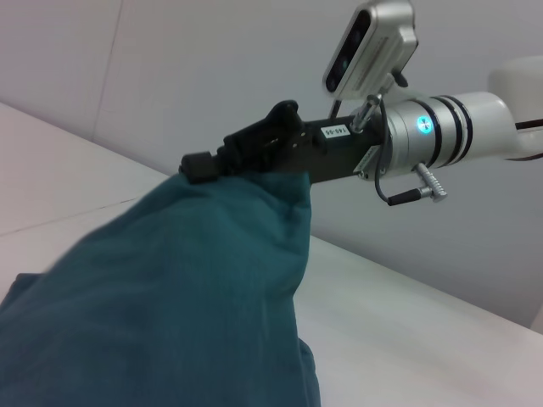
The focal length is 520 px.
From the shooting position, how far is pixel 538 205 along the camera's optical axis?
0.68 meters

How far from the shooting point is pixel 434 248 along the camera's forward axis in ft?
2.43

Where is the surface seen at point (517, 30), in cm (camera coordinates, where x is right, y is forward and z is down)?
(30.5, 63.2, -21.4)

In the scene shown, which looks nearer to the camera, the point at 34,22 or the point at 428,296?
the point at 428,296

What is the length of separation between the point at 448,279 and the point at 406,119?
407 millimetres

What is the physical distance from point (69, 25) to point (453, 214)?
2.232 ft

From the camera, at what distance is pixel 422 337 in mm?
572

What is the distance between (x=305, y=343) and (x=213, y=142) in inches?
16.96

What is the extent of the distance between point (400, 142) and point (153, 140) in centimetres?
54.4

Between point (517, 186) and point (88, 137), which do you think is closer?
point (517, 186)

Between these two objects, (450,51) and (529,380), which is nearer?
(529,380)

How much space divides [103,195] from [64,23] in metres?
0.37

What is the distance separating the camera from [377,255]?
0.77 m

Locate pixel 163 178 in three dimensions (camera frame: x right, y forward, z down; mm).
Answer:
(-165, 832, -46)

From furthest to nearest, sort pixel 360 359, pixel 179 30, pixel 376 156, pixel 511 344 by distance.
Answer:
pixel 179 30 > pixel 511 344 > pixel 360 359 > pixel 376 156

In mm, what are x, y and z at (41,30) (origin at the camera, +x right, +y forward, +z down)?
(-383, 890, -302)

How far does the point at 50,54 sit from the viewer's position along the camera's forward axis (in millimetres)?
894

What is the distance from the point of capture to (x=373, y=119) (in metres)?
0.41

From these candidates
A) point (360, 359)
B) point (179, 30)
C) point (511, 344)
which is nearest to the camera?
point (360, 359)

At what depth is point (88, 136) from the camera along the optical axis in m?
0.90

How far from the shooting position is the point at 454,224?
2.375 feet

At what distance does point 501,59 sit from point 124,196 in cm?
51.4

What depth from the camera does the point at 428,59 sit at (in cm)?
67.2
